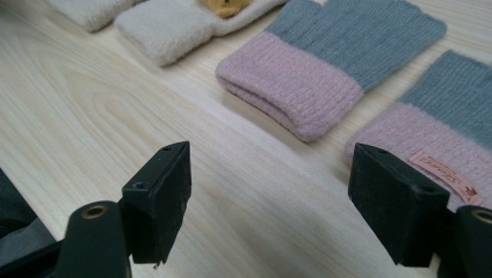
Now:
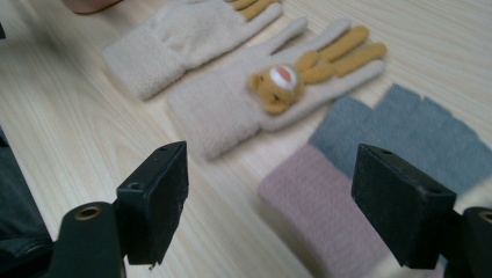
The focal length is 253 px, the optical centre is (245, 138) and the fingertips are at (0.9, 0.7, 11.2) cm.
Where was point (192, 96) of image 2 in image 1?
[141, 13]
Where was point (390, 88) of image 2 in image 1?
out of view
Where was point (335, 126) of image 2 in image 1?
[288, 19]
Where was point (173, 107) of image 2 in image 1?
[122, 24]
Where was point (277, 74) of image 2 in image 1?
out of view
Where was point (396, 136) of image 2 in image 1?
[346, 18]
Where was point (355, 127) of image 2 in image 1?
[307, 18]
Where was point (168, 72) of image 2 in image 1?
[116, 0]
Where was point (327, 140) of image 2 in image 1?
[281, 27]
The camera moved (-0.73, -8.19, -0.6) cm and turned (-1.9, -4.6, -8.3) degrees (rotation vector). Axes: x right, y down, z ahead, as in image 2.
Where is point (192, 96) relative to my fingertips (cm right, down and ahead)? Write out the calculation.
Same point in image 1: (141, 13)
Lens distortion: small
Without the rotation = (141, 13) rotated by (1.9, 4.6, 8.3) degrees = (182, -6)
Parallax in y = -6 - 96 = -102 px
Pixels from centre = -6 - 138 = -144 px
Depth = (focal length * move down - pixels from centre * move ahead) / parallax = (253 * (-8.19) - (-144) * (-0.6)) / (-102) = (-2072.07 - 86.4) / (-102) = -2158.47 / (-102) = 21.2 cm
Right of the camera = (x - centre x) * depth / focal length = (192 - 245) * 21.2 / 253 = -4.4 cm
Down from the camera = (y - centre y) * depth / focal length = (96 - 138) * 21.2 / 253 = -3.5 cm
Offset = (right, down, depth) - fingertips = (-4.4, -3.5, 21.2) - (0.9, 0.7, 11.2) = (-5.3, -4.2, 10.0) cm
Between the fingers? no
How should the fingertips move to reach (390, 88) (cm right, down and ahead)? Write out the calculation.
Same point in image 1: out of view, so can't triangulate
Depth by eye ≈ 21.1 cm
Right of the camera = (x - centre x) * depth / focal length = (390 - 245) * 21.1 / 253 = 12.1 cm
Down from the camera = (y - centre y) * depth / focal length = (88 - 138) * 21.1 / 253 = -4.2 cm
Offset = (right, down, depth) - fingertips = (12.1, -4.2, 21.1) - (0.9, 0.7, 11.2) = (11.2, -4.9, 9.9) cm
Between the fingers? no
